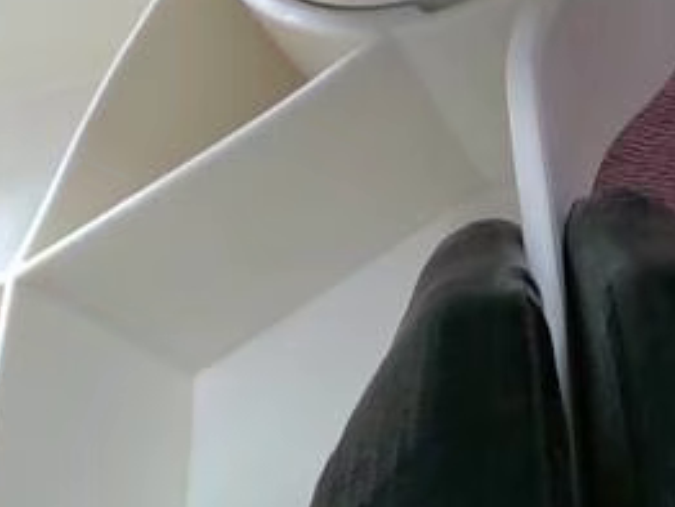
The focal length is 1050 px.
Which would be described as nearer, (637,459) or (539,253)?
(637,459)

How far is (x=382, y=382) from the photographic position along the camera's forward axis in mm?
73

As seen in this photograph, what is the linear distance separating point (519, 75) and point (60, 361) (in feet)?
0.256

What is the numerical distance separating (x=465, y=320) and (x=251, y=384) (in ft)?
0.297

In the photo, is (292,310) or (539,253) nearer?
(539,253)

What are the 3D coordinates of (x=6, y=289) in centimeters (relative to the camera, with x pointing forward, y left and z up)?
(14.7, 4.3, -0.4)

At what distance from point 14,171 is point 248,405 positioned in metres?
0.074

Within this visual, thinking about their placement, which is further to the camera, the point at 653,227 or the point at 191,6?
the point at 191,6

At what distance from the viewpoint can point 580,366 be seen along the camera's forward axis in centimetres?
7.3

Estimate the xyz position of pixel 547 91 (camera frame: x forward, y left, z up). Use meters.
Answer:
(0.112, -0.023, 0.018)

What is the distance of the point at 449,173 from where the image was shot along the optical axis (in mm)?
142

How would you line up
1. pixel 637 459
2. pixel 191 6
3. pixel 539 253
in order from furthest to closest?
pixel 191 6 → pixel 539 253 → pixel 637 459

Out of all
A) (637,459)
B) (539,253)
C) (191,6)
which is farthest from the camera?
(191,6)

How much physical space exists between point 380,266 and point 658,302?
0.086 metres

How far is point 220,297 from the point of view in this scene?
15.3 cm

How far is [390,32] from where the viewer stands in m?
0.113

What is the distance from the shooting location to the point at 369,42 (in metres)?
0.114

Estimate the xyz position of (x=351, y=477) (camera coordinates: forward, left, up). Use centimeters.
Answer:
(6.7, -0.1, -1.4)

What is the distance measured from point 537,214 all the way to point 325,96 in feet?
0.125

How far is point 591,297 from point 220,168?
0.068 m

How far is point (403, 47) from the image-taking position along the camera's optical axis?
11.5cm

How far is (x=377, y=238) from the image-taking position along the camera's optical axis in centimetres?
15.0

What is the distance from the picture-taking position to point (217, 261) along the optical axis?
0.484 feet
